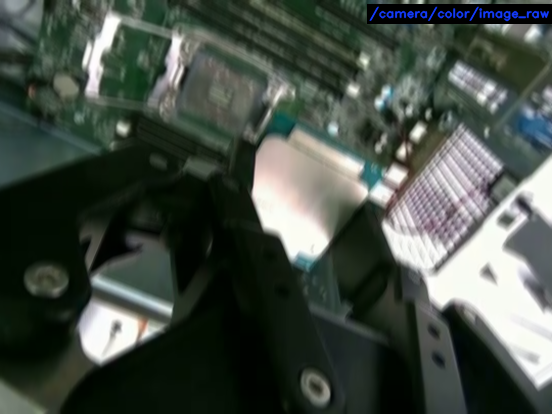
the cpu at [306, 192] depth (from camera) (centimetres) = 15
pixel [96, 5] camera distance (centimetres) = 30
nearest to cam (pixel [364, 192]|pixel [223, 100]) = pixel [364, 192]
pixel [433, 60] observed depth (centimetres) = 31
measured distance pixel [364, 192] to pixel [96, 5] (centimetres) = 26
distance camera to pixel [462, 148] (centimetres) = 28
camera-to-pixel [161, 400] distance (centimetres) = 6
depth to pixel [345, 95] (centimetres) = 32
